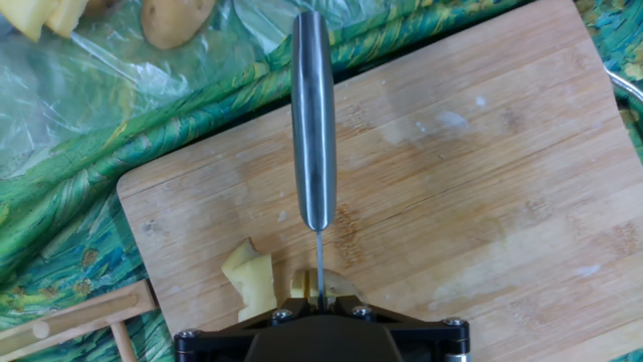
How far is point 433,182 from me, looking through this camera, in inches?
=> Maybe 10.4 in.
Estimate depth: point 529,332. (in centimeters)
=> Point 529,332 sits about 26.2 cm away.
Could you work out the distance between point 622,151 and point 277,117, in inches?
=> Roughly 9.8 in.
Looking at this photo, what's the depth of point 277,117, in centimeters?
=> I'd say 25.7 cm.
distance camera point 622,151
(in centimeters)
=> Its depth is about 27.9 cm.
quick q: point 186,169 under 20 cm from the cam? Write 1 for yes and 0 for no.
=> 0
